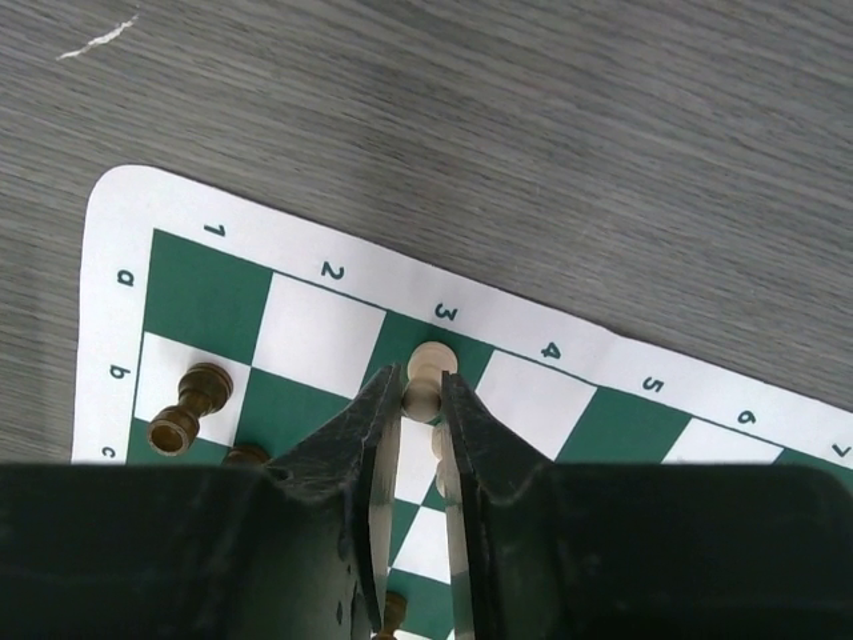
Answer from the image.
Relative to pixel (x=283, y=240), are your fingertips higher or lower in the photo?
Lower
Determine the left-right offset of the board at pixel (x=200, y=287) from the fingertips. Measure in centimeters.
Left 6.9 cm
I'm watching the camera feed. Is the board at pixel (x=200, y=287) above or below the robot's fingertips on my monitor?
Above
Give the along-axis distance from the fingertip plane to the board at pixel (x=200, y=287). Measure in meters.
0.030 m
